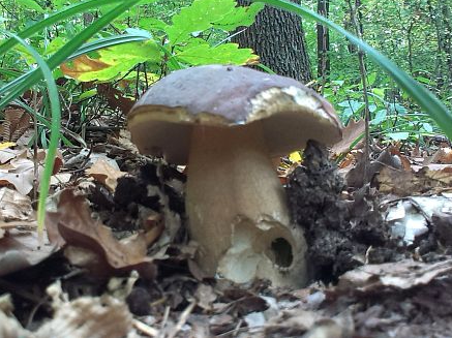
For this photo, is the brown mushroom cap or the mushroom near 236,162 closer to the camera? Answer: the brown mushroom cap
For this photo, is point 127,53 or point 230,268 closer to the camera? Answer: point 230,268
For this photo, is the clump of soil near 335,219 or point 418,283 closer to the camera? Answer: point 418,283
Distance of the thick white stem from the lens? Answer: approximately 34.8 cm
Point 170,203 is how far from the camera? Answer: approximately 37.6 cm
